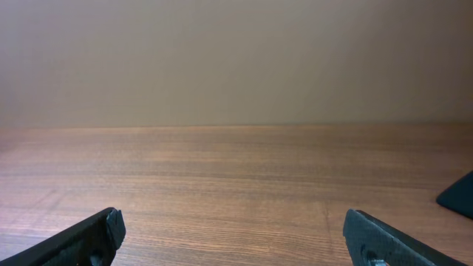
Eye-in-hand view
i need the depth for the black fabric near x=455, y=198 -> 0.339 m
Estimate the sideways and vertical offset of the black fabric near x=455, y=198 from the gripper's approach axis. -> Right 0.314 m and down 0.156 m
